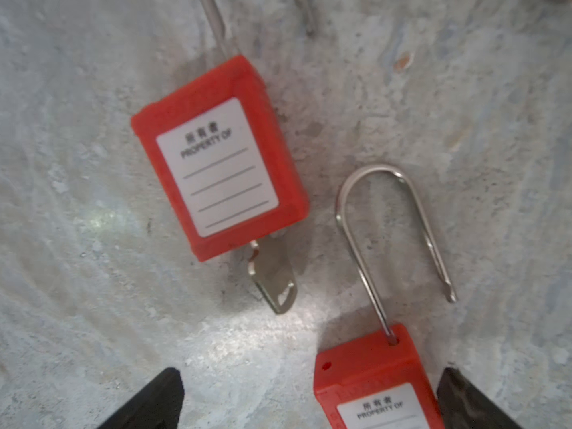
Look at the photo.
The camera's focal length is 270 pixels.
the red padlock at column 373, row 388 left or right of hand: Right.
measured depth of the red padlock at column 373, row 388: 3.7 inches.
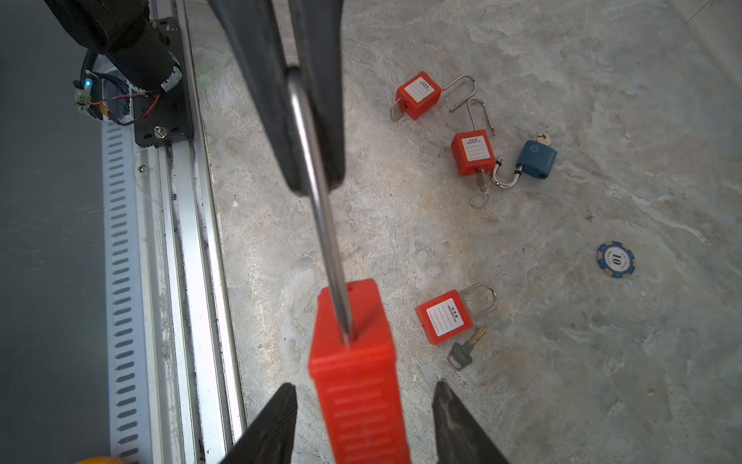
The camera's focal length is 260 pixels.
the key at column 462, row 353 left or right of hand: Right.
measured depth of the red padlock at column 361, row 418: 2.4 inches.
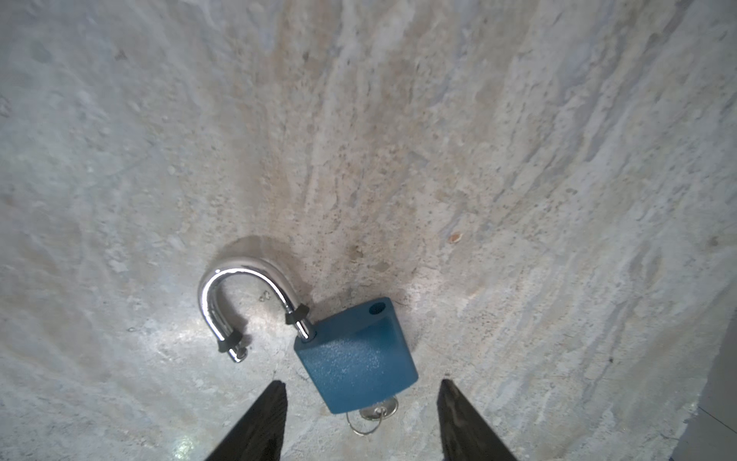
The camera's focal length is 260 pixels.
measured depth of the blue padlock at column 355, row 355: 4.2 inches.
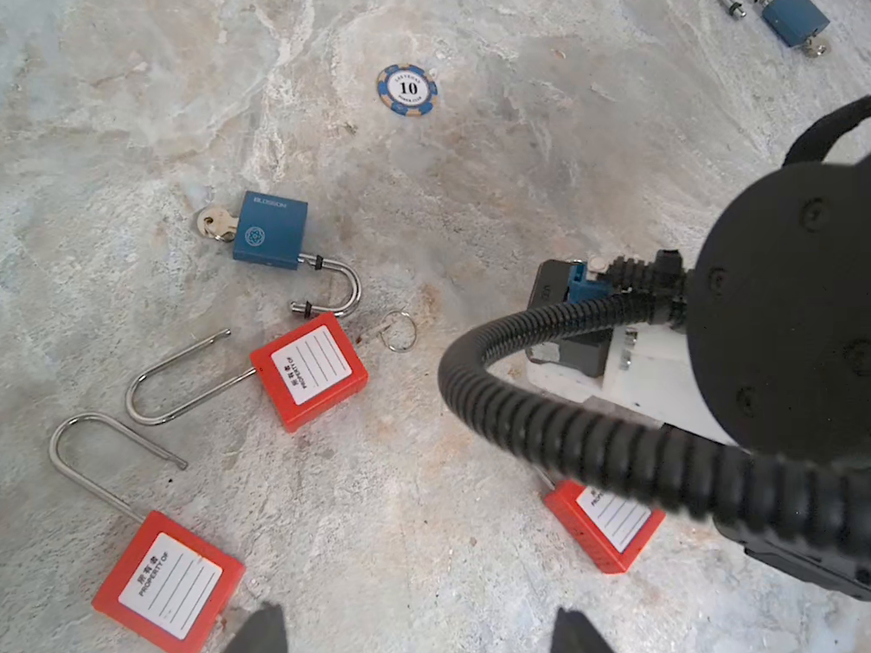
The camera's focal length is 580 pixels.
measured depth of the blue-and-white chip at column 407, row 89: 15.1 inches.
